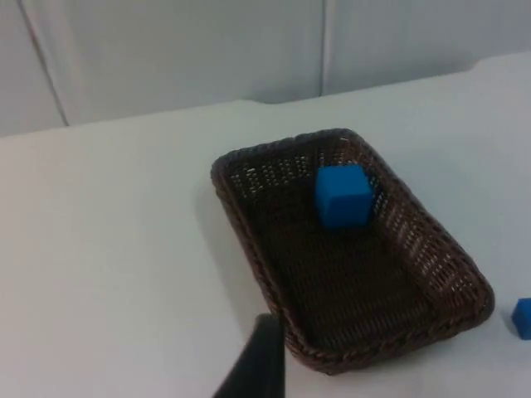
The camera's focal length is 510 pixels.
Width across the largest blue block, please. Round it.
roughly 3 in

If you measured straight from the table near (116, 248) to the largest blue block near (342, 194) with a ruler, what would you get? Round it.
That's roughly 10 in.

